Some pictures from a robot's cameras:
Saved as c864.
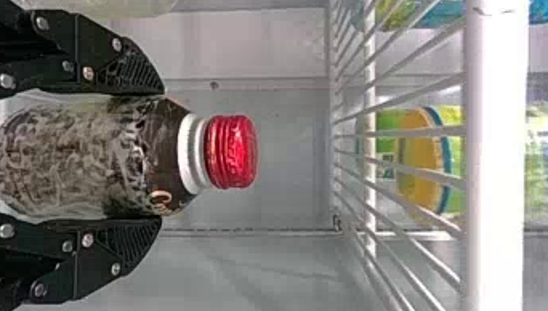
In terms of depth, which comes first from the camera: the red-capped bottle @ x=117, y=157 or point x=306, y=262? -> The red-capped bottle @ x=117, y=157
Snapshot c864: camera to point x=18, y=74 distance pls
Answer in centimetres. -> Approx. 10.3 centimeters
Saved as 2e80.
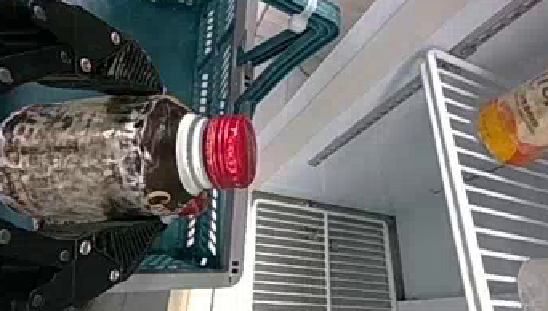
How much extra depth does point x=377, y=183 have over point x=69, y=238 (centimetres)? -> Approx. 52.7 centimeters
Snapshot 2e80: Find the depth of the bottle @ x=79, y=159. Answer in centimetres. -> Approx. 16.7 centimeters
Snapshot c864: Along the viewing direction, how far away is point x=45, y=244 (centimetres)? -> Approx. 10.9 centimeters
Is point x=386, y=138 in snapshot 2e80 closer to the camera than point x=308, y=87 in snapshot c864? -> No
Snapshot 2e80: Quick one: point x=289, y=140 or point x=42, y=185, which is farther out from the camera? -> Point x=289, y=140
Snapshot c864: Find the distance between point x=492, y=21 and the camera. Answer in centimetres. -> Approx. 9.1 centimeters
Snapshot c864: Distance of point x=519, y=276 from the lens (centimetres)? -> Approx. 9.5 centimeters
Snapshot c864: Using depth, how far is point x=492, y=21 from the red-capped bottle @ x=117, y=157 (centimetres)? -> Approx. 15.2 centimeters
